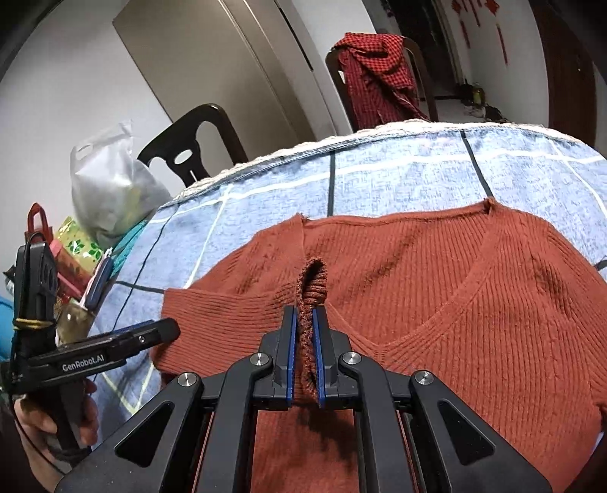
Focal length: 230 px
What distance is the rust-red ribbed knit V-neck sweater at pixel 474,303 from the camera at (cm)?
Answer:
The rust-red ribbed knit V-neck sweater at pixel 474,303 is at a depth of 11.2 cm.
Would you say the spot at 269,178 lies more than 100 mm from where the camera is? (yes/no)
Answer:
Yes
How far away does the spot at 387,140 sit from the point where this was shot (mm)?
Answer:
The estimated depth of the spot at 387,140 from the camera is 228 mm.
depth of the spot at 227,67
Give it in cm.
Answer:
Seen from the camera, the spot at 227,67 lies at a depth of 64.7 cm.
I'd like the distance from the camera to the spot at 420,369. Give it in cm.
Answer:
Along the camera's viewing axis, the spot at 420,369 is 10.6 cm out.
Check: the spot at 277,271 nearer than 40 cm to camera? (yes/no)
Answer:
Yes
